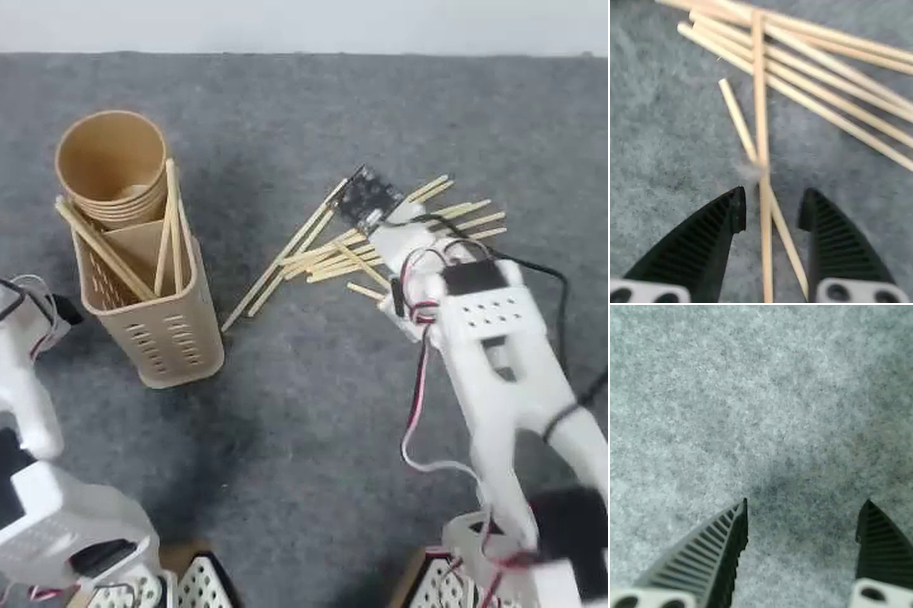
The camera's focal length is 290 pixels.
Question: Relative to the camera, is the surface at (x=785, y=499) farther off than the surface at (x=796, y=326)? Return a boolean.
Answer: True

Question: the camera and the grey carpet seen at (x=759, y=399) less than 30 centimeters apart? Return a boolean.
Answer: True

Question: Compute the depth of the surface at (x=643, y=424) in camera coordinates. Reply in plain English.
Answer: It's 13.9 centimeters away.

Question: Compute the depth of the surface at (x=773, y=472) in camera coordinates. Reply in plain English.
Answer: Close to 14.2 centimeters.

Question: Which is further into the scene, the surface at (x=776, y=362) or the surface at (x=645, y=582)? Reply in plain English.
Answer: The surface at (x=776, y=362) is further.

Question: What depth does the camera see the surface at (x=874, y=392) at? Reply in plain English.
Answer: 13.0 centimeters.

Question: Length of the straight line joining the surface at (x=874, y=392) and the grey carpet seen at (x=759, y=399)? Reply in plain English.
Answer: Roughly 5.3 centimeters in a straight line.

